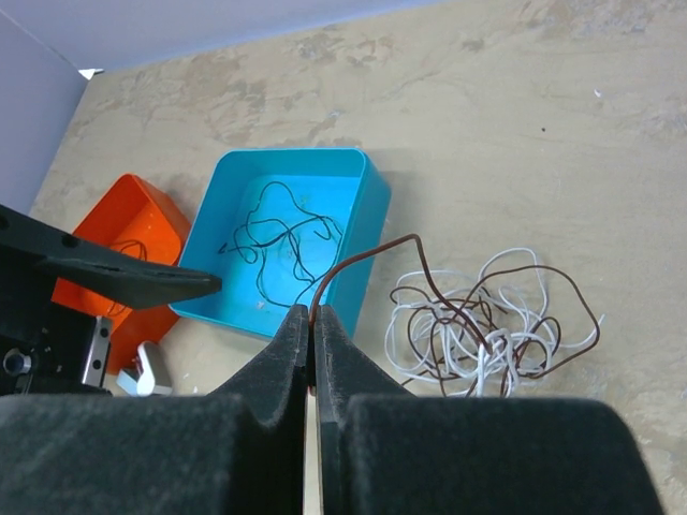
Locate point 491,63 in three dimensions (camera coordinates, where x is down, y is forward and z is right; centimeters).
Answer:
(-19.0, 46.8, 14.4)

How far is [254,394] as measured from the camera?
0.076 m

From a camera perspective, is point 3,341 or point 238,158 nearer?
point 3,341

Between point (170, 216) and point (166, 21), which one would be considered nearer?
point (170, 216)

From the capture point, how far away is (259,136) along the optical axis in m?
0.574

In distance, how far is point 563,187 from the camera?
0.393 m

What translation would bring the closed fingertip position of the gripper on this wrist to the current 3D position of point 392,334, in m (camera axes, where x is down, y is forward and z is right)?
(0.049, 0.259, 0.052)

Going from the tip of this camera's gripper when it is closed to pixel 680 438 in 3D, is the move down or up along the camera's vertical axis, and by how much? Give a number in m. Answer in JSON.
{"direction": "down", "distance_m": 0.097}

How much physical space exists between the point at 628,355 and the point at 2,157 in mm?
922

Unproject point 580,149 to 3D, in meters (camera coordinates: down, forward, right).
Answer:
(-0.089, 0.398, 0.196)

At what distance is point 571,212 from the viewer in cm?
38.2

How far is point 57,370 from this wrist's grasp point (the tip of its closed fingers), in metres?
0.187

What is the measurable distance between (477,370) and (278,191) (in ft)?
0.947

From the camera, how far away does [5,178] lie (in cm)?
76.6

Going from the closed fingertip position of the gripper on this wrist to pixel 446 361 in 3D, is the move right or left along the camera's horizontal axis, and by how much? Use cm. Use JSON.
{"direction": "right", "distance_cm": 9.0}

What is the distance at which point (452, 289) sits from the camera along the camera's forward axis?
0.400 meters

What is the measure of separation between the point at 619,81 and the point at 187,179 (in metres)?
0.484

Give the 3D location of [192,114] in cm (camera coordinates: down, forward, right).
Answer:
(-20.3, 65.3, -21.5)

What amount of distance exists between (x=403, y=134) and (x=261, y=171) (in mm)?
163

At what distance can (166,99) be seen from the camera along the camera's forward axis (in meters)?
0.694

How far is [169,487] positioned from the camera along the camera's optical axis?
0.029m

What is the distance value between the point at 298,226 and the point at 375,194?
0.101 meters

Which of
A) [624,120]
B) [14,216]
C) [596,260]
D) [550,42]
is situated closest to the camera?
[14,216]

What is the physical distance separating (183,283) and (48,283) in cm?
7.4

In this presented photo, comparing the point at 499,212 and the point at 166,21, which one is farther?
the point at 166,21

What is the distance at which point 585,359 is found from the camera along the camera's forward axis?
340 mm

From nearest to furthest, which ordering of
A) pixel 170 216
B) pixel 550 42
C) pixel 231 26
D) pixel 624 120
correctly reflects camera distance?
pixel 624 120
pixel 550 42
pixel 170 216
pixel 231 26
